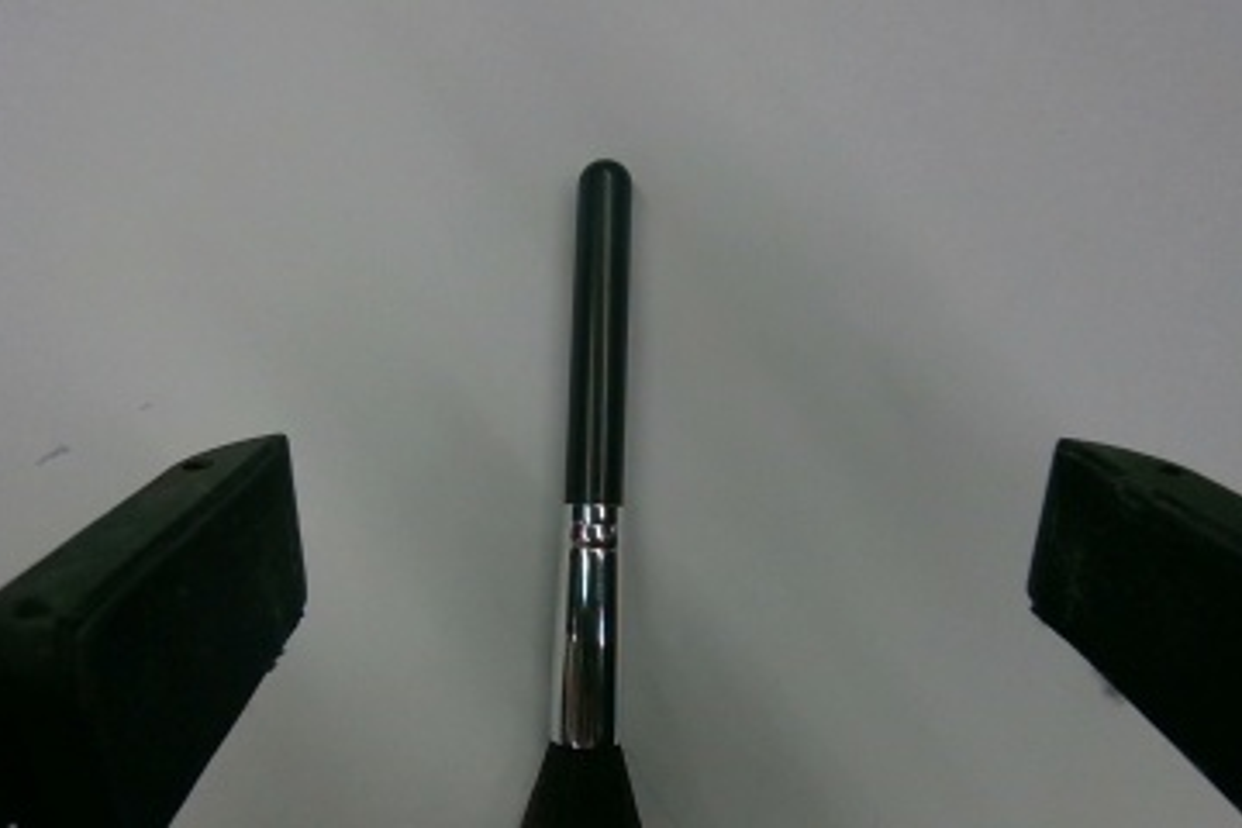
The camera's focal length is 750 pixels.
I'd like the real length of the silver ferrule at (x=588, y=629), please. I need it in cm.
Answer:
4.6
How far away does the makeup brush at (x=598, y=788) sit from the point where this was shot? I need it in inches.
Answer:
5.4
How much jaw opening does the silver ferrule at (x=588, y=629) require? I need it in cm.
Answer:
1.2
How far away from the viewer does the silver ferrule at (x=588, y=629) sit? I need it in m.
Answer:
0.146
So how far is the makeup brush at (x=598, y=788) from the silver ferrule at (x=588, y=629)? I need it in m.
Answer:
0.028
